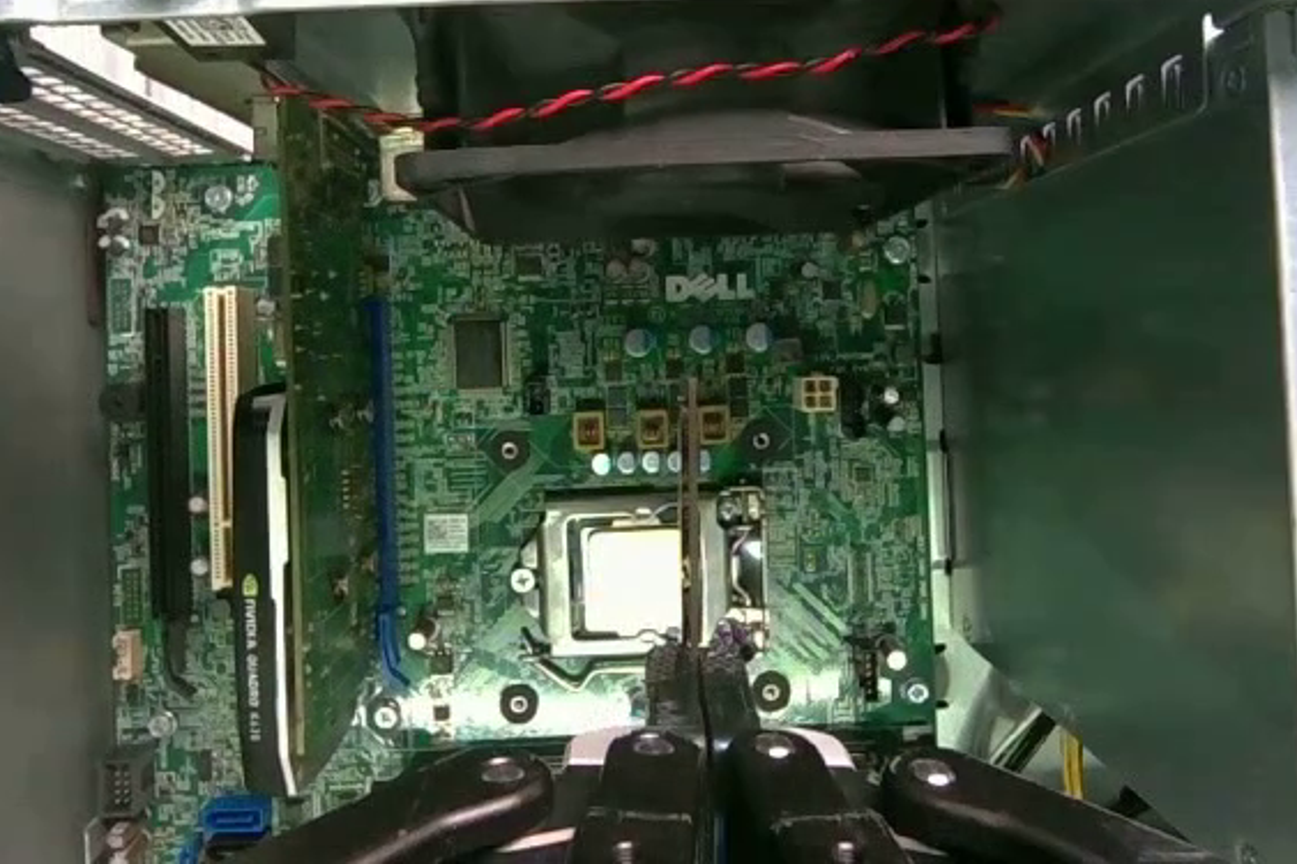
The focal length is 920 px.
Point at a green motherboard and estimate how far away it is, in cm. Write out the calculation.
Pixel: (505, 392)
Endpoints: (113, 493), (923, 458)
Size in the image = sqrt((923 - 113)^2 + (493 - 458)^2) = 811 px
Real size: about 24.3 cm
Depth = focal length * real size / size in the image = 920 * 24.3 / 811 = 27.6 cm
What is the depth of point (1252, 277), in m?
0.14
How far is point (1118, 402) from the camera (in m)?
0.18
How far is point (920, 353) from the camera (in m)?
0.28
